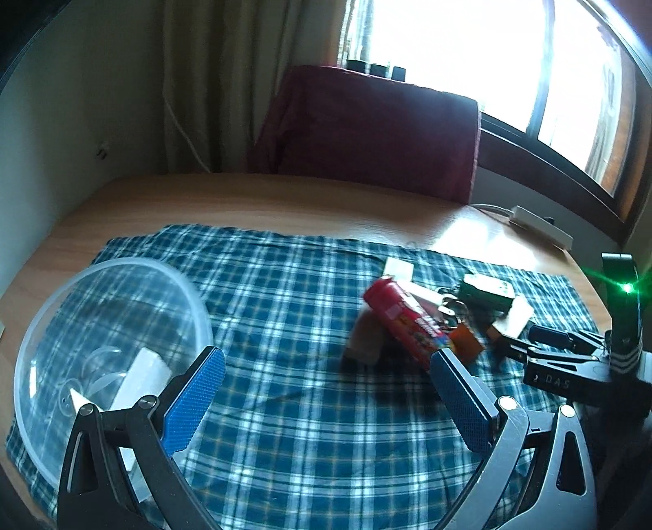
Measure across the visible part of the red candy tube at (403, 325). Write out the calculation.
True size ~ 3.0 cm
Endpoints: (393, 335), (423, 308)
Apparent size = sqrt((423 - 393)**2 + (335 - 308)**2) = 40 px
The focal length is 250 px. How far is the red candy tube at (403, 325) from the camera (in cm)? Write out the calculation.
Distance from the camera = focal length * true size / apparent size = 250 * 3.0 / 40 = 18.8 cm
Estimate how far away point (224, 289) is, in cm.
22.5
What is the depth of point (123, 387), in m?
0.113
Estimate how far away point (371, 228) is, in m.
0.333
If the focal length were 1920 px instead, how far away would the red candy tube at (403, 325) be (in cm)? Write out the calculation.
Distance from the camera = focal length * true size / apparent size = 1920 * 3.0 / 40 = 144.0 cm
